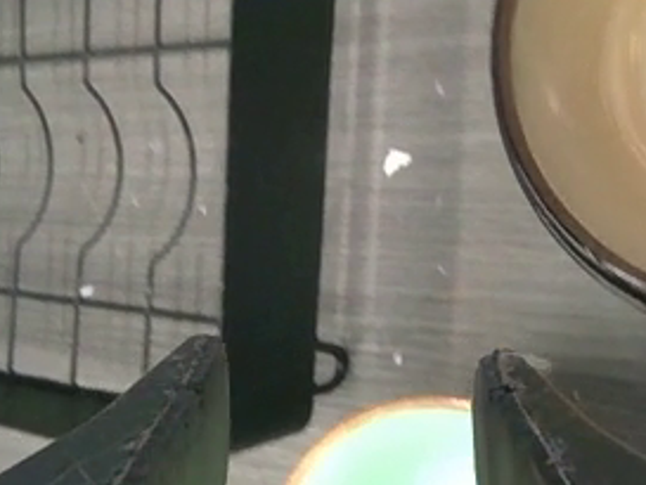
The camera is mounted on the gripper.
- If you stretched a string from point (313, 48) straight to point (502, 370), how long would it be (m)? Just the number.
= 0.193
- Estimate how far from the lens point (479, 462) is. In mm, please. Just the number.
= 131
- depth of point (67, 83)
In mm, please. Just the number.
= 413
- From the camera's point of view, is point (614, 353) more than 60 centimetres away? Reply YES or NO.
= NO
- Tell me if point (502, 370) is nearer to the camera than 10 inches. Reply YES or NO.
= YES
